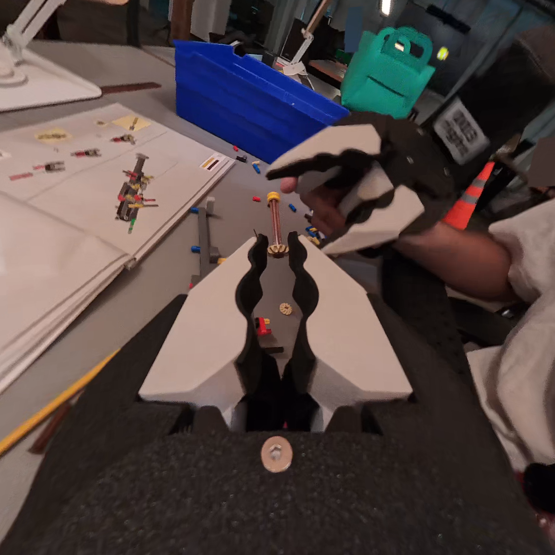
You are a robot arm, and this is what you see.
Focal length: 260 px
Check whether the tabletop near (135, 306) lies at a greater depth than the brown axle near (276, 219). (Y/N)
Y
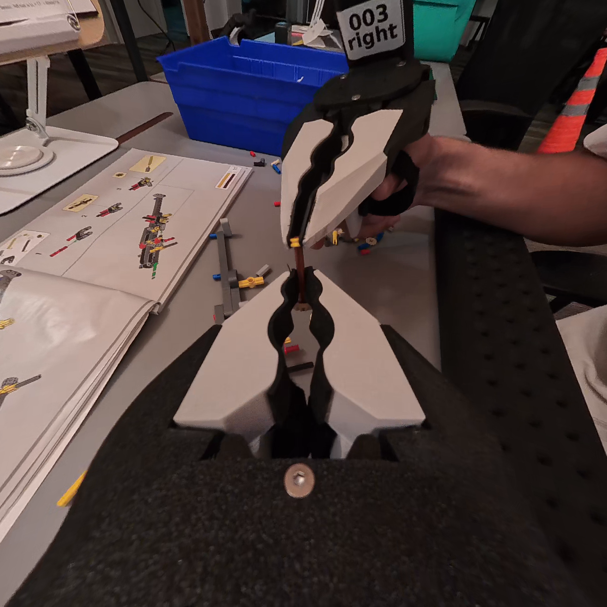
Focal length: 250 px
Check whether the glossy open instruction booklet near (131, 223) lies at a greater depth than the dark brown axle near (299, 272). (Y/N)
Y
